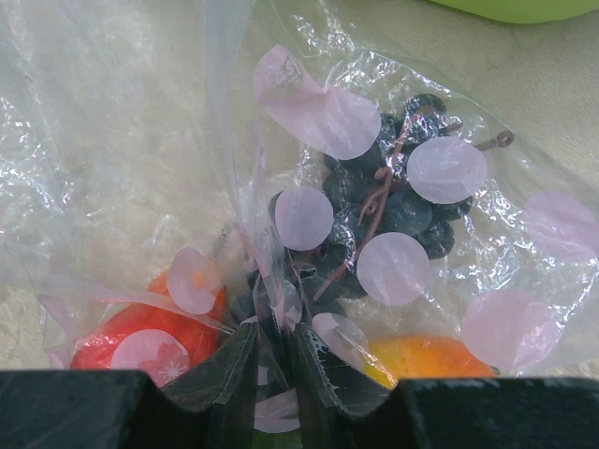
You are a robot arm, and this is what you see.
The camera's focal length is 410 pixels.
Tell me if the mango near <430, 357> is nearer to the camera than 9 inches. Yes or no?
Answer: yes
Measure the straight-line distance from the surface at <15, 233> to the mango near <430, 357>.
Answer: 7.7 inches
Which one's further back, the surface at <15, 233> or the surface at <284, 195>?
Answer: the surface at <15, 233>
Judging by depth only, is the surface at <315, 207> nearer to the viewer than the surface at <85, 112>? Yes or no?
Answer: yes
